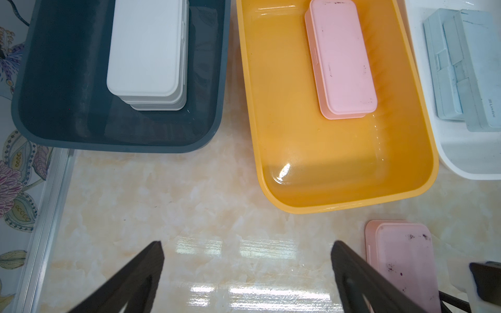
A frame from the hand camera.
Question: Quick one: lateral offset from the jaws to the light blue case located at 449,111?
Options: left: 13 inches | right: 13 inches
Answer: right: 13 inches

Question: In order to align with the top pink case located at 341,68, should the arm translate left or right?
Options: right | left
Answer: right

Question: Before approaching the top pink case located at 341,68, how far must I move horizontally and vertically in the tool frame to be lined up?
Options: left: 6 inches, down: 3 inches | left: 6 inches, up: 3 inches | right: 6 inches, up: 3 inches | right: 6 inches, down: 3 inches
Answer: right: 6 inches, up: 3 inches

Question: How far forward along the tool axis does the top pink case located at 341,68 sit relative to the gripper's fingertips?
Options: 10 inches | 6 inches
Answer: 10 inches

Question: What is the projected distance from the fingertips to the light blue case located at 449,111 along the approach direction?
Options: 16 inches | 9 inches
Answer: 9 inches

